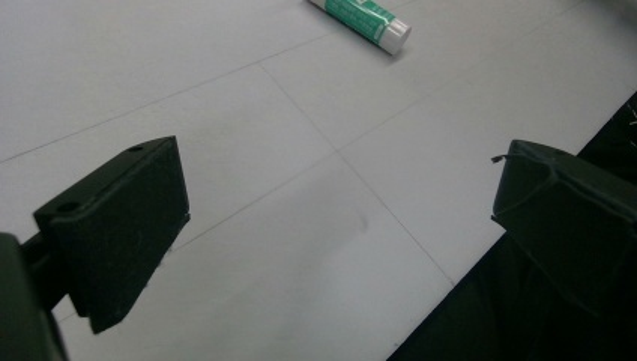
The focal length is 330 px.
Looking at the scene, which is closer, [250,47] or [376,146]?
[376,146]

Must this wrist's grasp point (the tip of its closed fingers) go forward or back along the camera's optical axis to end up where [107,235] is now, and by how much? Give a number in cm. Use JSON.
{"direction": "back", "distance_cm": 4.5}

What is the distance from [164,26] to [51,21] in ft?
0.233

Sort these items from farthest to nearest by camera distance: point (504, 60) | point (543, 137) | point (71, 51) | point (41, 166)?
point (504, 60) → point (543, 137) → point (71, 51) → point (41, 166)

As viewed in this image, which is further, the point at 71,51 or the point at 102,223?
the point at 71,51

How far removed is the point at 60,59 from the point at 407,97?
0.790 ft

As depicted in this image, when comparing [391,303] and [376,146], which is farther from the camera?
[376,146]

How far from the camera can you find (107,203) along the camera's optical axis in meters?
0.062

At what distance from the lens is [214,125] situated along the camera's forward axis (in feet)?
0.683

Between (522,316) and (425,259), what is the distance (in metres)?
0.062

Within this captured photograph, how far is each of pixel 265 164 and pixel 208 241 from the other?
0.057 m

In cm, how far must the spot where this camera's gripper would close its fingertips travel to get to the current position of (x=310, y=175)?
9.7

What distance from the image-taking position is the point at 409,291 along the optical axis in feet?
0.597

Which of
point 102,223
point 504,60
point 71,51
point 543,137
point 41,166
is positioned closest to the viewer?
point 102,223

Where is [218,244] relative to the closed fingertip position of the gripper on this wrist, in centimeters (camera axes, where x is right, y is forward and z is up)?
(-5.8, 6.6, -3.9)

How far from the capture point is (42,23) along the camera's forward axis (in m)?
0.220

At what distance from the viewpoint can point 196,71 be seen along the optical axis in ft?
0.740

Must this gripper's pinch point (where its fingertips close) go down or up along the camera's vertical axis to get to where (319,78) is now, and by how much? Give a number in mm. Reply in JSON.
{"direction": "up", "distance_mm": 71}

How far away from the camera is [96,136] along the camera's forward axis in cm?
18.9

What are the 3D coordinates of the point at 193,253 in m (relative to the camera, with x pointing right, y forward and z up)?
(-0.065, 0.169, -0.038)

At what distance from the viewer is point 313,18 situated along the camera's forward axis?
276 mm

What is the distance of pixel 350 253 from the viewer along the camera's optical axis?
7.30 inches

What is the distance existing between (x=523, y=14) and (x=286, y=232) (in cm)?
35.3

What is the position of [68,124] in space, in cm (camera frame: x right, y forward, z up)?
(-14.7, 18.9, 3.3)

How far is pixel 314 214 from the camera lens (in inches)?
7.56

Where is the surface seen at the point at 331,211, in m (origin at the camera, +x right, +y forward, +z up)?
(0.007, 0.195, -0.018)

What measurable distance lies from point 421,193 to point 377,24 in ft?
0.461
